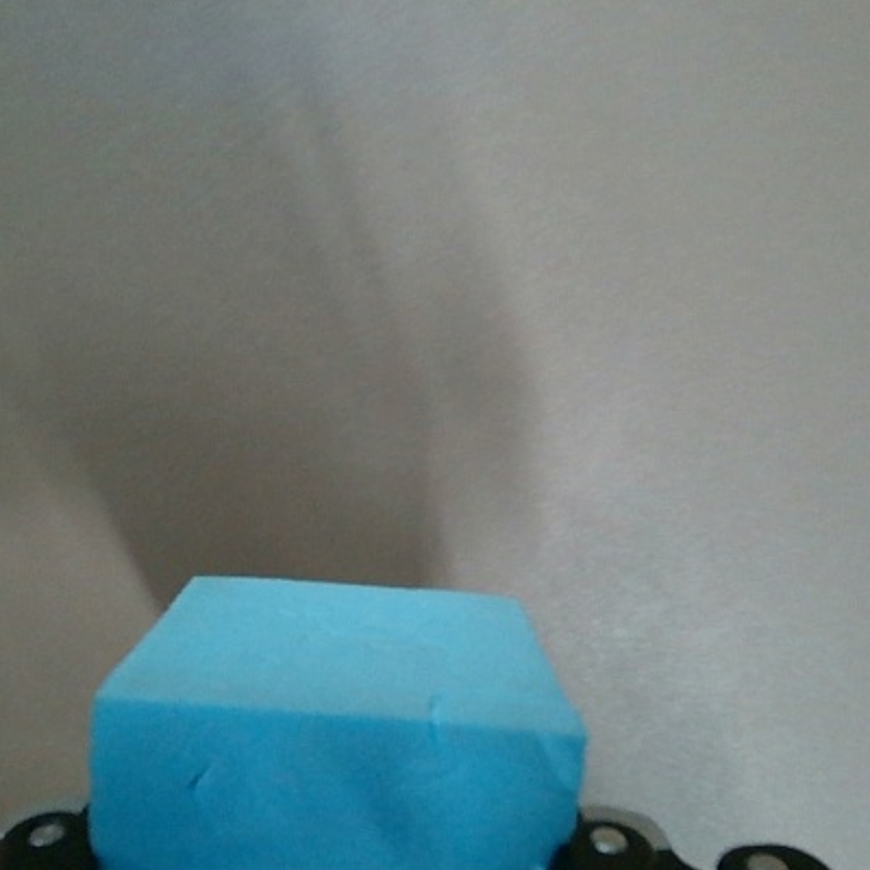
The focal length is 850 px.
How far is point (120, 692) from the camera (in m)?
0.105
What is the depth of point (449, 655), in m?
0.125
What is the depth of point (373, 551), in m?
0.205
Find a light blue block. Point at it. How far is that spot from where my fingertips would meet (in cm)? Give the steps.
Where the fingertips would meet: at (347, 782), depth ~ 16.4 cm
Light blue block: at (338, 768), depth ~ 10.3 cm
Forward = object depth - fingertip depth = 10.3 - 16.4 = -6.1 cm
Right of the fingertips ~ 0.3 cm
Down from the fingertips ~ -2.5 cm
Straight-line distance = sqrt(forward**2 + right**2 + down**2) = sqrt((-6.1)**2 + 0.3**2 + (-2.5)**2) = 6.6 cm
